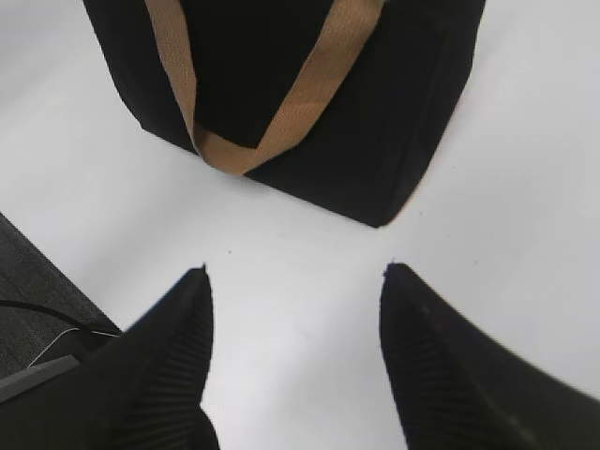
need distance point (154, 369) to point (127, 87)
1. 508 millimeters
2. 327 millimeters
2
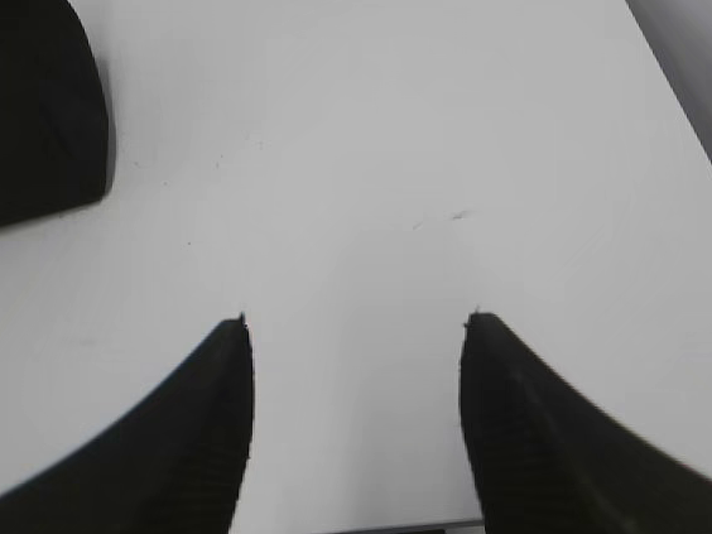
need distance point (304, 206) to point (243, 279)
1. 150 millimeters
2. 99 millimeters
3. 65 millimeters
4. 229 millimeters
3
